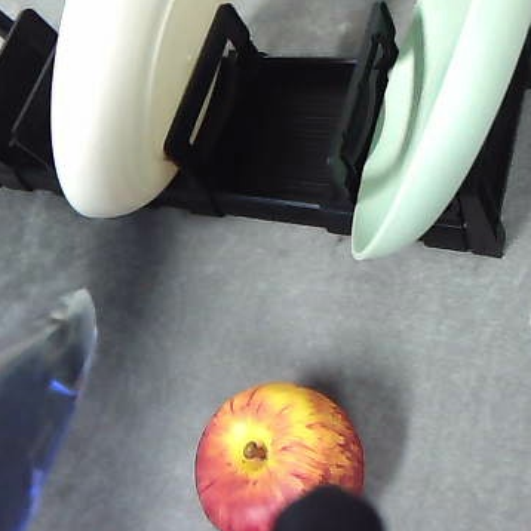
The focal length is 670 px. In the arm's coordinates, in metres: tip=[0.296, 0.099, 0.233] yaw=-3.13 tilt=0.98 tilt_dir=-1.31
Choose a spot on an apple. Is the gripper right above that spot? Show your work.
Apple: pixel (278, 457)
Where the gripper would land: (470, 485)
Offset right in the picture ≈ -0.071 m
Offset up in the picture ≈ 0.004 m
Picture right, in the arm's axes = (cos(yaw), sin(yaw)) = (cos(-3.13), sin(-3.13)) = (-1.000, -0.012)
Picture up, in the arm's axes = (-sin(yaw), cos(yaw)) = (0.012, -1.000)
Move = offset right × picture right + offset up × picture up = -0.071 × (-1.000, -0.012) + 0.004 × (0.012, -1.000) = (0.071, -0.003) m
Target = tip + move = (0.296, 0.099) + (0.071, -0.003) = (0.367, 0.096) m
Length of the move = √(0.071² + (-0.003)²) = 0.071 m
Lined up (within 0.02 m)? 0.071 ≥ 0.02, so no
